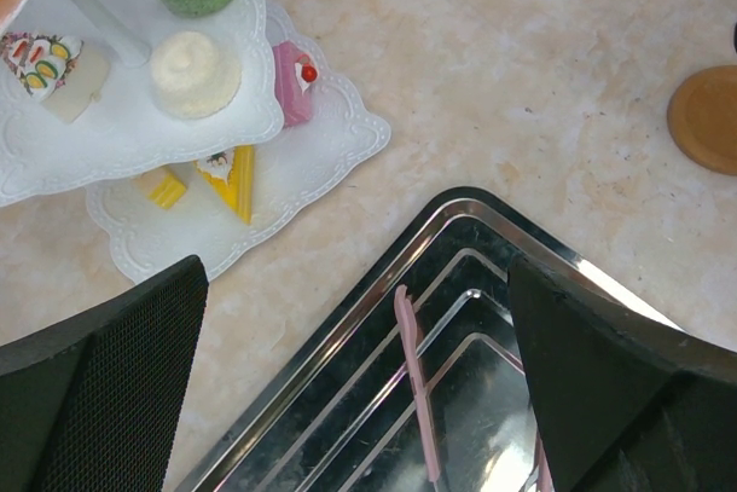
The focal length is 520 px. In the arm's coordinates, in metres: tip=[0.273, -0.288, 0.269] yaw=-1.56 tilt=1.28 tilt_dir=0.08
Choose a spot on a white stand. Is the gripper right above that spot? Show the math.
White stand: at (128, 45)
Spot straight below the gripper: (428, 365)
Error right in the image ~ -0.172 m
Error up in the image ~ 0.185 m
Image right, in the arm's axes = (cos(yaw), sin(yaw)) = (cos(-1.56), sin(-1.56)) = (0.011, -1.000)
Image up, in the arm's axes = (-sin(yaw), cos(yaw)) = (1.000, 0.011)
Move = error right * image right + error up * image up = -0.172 * (0.011, -1.000) + 0.185 * (1.000, 0.011) = (0.183, 0.174) m
New position = tip + move = (0.273, -0.288) + (0.183, 0.174) = (0.456, -0.114) m
Length of the move = sqrt(0.183**2 + 0.174**2) = 0.253 m
Lined up (within 0.02 m)? 0.253 >= 0.02, so no
